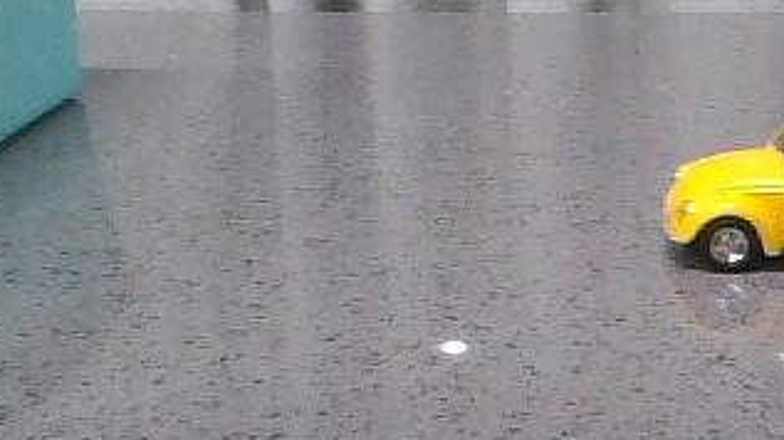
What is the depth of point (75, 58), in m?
0.529
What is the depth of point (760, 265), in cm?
35.8
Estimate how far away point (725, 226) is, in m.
0.353
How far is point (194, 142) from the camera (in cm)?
77.4
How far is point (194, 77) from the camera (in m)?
0.760
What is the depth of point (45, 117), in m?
0.505
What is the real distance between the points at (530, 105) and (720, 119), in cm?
12.2
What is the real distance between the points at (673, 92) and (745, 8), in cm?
7.5
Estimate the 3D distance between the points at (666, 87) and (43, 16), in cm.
41.0
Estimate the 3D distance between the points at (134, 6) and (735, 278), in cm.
53.8
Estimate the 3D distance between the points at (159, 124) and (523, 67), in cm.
23.3
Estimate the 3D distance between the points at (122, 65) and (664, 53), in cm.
34.3
